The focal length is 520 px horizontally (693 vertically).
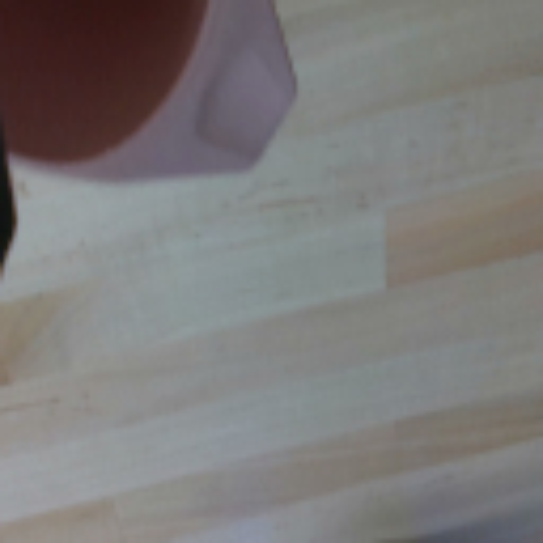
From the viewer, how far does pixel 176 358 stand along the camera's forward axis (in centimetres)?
27.0

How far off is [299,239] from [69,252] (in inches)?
4.16

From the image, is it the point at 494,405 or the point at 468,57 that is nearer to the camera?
the point at 468,57

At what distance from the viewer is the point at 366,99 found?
22.6 centimetres

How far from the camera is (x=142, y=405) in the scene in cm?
28.0

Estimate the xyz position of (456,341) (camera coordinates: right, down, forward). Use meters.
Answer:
(0.099, 0.029, 0.284)

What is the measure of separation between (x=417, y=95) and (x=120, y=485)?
0.223 meters

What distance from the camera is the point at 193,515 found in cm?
31.8

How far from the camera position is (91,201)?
0.760ft

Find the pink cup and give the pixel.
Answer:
(150, 86)

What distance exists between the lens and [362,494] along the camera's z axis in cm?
32.6

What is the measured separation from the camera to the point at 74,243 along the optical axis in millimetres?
239

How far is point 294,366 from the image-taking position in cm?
28.1

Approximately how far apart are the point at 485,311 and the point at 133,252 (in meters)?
0.182

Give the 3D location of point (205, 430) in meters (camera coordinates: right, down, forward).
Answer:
(-0.037, 0.067, 0.292)
